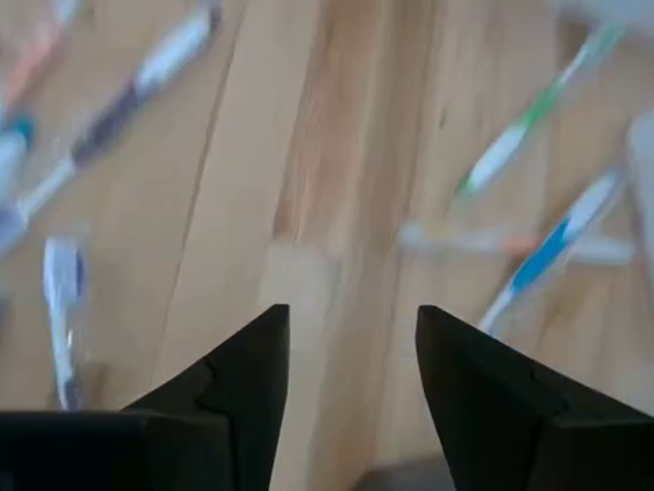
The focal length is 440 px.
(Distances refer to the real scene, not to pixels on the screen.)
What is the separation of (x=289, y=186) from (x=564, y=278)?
0.627 ft

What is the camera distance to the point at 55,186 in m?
0.214

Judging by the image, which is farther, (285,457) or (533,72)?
(533,72)

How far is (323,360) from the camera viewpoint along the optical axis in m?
0.240

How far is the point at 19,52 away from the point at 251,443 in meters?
0.249

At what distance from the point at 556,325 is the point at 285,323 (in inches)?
9.83

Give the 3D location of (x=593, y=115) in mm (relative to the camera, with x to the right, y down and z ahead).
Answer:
(193, -95, 327)

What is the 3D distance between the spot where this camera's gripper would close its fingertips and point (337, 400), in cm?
14.4

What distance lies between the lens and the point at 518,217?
29.2 cm

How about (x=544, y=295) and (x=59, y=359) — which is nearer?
(x=59, y=359)

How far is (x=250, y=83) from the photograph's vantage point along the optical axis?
25.4cm

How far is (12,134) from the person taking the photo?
212 millimetres

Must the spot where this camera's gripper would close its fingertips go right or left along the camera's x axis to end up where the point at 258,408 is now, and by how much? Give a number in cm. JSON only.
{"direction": "left", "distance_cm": 1.8}

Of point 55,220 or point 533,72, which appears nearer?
point 55,220

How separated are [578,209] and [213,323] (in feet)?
0.783

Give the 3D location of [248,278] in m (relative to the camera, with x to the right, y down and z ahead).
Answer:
(-0.042, 0.018, 0.236)

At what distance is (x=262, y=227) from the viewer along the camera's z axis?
0.795 ft

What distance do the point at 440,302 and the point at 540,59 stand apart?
0.643 feet

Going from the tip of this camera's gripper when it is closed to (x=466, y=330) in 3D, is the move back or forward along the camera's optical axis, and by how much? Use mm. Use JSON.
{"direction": "back", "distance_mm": 19}

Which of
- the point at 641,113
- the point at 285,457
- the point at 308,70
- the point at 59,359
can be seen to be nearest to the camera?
the point at 59,359

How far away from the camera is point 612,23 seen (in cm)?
33.6

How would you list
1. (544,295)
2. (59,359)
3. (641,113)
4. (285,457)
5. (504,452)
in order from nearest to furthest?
(504,452)
(59,359)
(285,457)
(544,295)
(641,113)

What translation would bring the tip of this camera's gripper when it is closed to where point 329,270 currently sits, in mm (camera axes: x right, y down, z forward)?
(-6, -5, 140)

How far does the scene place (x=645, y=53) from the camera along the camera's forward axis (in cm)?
35.3

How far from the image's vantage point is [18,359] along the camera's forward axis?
19.8 cm

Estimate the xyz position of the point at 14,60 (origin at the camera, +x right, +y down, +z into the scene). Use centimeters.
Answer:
(-16.0, -9.5, 21.9)

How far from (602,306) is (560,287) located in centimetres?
3.5
